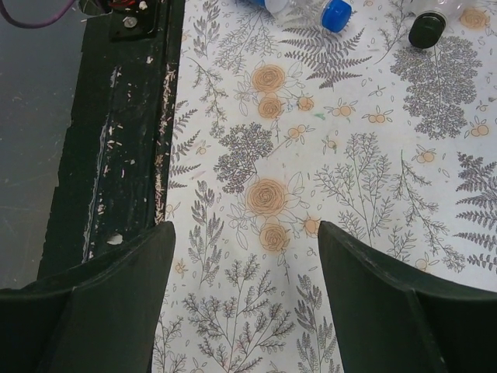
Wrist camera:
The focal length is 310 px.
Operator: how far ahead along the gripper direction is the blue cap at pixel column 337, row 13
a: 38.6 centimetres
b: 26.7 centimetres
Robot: b
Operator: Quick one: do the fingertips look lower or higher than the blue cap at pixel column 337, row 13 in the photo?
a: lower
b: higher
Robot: a
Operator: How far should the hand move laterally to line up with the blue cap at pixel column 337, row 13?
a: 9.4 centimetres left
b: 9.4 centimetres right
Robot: b
